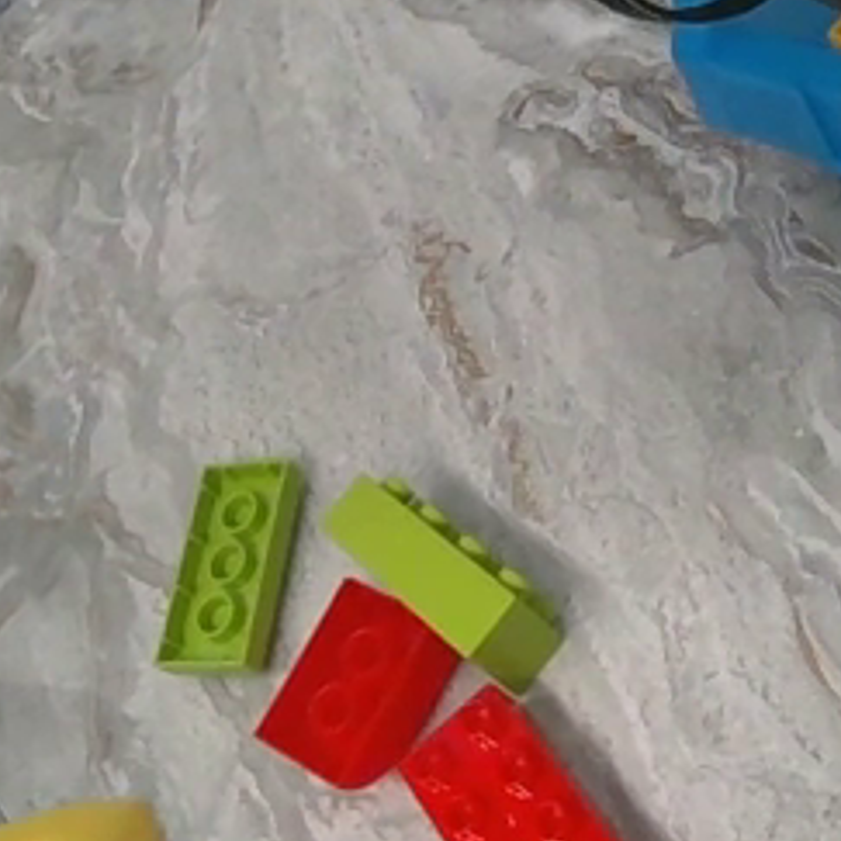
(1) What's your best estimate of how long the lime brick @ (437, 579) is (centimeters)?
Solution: 6.9 centimeters
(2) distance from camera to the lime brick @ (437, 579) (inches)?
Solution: 13.3 inches
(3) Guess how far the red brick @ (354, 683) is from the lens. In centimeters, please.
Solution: 34.5 centimeters
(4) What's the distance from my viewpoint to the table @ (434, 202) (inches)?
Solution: 17.8 inches
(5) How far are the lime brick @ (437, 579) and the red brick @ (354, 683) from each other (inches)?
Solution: 1.4 inches
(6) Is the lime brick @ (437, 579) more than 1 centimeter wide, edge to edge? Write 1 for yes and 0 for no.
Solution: 1
